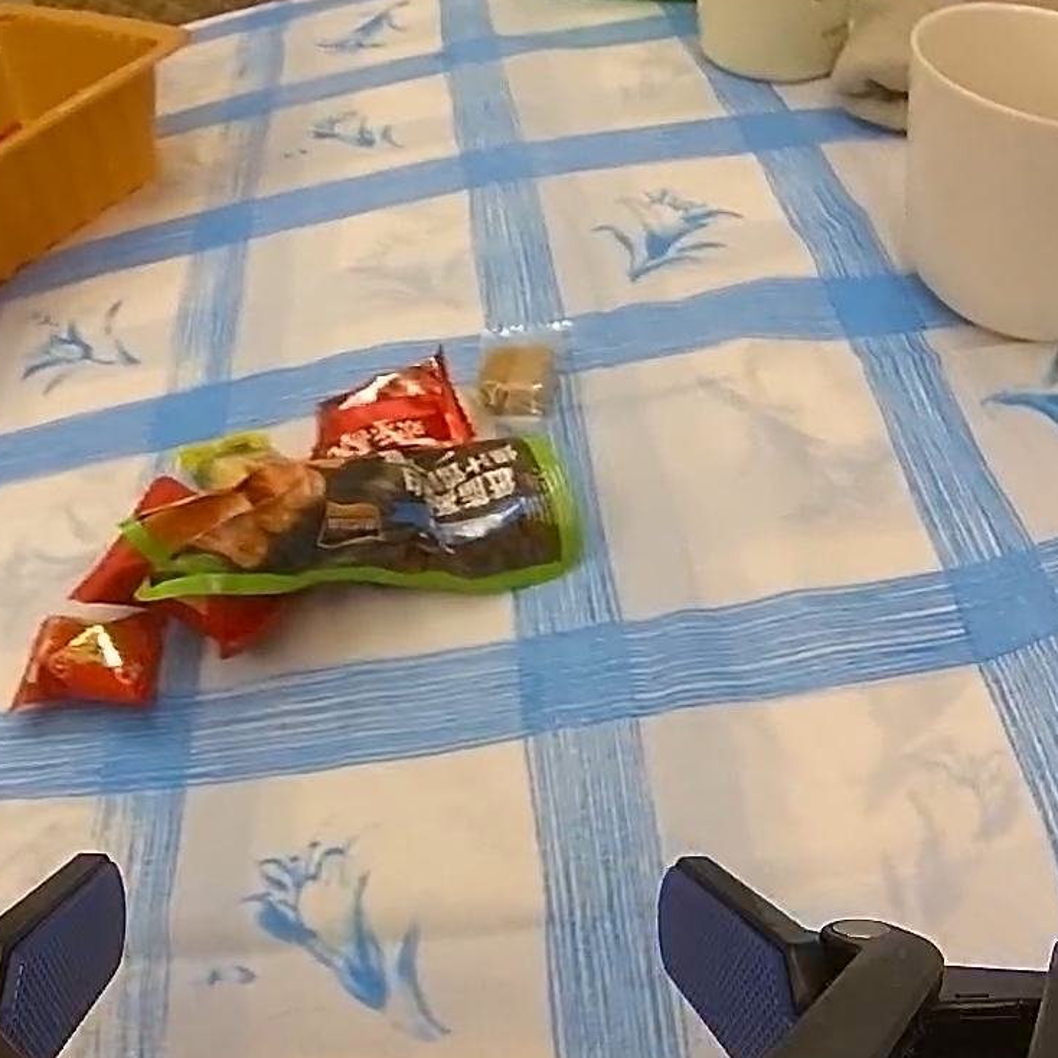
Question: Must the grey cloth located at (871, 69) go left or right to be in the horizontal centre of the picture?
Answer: left

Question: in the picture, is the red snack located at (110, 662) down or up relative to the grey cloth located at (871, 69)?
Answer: down

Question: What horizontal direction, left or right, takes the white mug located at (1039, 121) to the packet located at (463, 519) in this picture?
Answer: left

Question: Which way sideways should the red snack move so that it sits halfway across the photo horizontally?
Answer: right

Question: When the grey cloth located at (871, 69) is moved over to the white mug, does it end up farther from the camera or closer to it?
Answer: closer

